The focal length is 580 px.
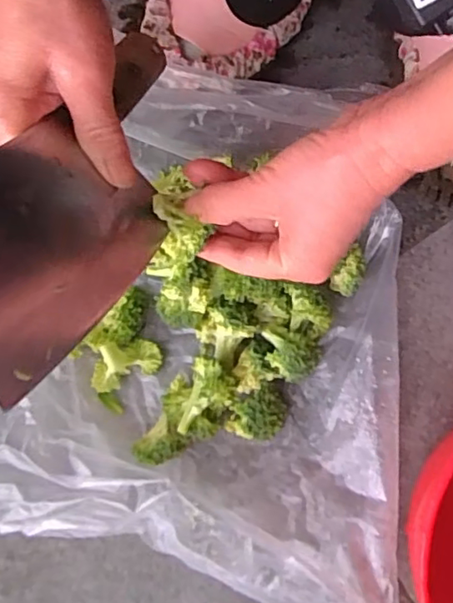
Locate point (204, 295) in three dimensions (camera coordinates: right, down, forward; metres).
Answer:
(-0.012, -0.006, 0.390)

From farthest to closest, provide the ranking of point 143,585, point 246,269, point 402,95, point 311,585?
point 143,585
point 311,585
point 246,269
point 402,95

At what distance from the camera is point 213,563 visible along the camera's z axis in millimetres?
361

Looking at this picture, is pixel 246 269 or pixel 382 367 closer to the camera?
pixel 246 269

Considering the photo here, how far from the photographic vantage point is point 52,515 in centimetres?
35.8

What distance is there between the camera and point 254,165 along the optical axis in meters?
0.388

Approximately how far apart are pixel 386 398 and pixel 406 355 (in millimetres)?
38

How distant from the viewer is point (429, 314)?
39.8 cm

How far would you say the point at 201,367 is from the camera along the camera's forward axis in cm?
38.2

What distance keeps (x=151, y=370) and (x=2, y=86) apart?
0.212 metres

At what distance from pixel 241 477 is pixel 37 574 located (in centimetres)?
13.3

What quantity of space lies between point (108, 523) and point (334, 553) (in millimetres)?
132

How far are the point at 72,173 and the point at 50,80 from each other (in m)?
0.043

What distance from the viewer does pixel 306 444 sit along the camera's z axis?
1.296ft

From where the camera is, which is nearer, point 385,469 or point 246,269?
point 246,269

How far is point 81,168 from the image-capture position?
0.925ft

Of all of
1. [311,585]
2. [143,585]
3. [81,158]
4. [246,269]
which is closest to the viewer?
[81,158]

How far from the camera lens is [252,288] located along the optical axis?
381 mm

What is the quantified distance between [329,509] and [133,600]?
13.0cm

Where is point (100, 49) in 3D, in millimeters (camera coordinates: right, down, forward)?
(-56, -114, 256)

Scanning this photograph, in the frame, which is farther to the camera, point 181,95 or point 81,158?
point 181,95

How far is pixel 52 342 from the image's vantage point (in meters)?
0.238

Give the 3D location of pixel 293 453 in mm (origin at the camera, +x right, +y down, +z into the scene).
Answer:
(46, 96, 394)
